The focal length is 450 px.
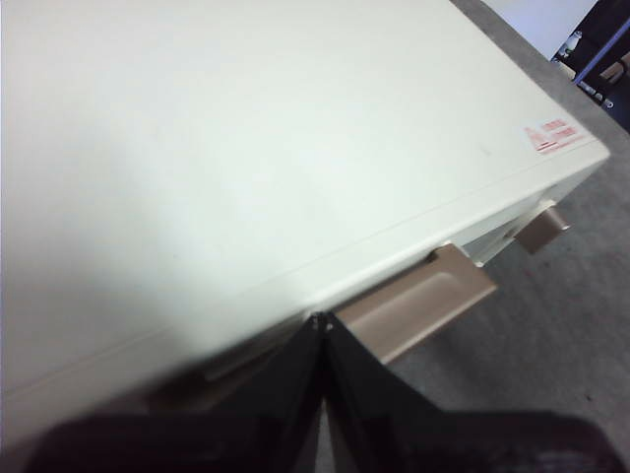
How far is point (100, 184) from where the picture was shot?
14.6 cm

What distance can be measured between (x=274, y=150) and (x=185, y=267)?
0.061 m

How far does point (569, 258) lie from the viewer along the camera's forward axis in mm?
519

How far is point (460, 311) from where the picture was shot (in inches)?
6.73

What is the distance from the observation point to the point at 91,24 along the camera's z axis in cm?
18.8

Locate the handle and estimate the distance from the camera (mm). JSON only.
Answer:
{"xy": [418, 301], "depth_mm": 168}

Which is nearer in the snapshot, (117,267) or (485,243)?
(117,267)

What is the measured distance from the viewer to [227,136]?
171mm

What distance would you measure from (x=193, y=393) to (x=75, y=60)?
134 mm

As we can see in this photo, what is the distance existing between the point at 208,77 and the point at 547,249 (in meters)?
0.456

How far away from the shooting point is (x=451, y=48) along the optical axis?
0.869ft

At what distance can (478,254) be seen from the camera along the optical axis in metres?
0.282

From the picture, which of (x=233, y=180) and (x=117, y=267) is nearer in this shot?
(x=117, y=267)

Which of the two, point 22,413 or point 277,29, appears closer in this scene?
point 22,413

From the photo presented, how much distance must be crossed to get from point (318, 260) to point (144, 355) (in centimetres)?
6.1

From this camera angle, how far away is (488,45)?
28.2 cm

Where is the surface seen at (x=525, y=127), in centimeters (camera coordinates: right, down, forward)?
(10.9, -5.9, 24.1)

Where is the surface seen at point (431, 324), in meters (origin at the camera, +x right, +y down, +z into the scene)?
(0.040, 0.032, 0.163)
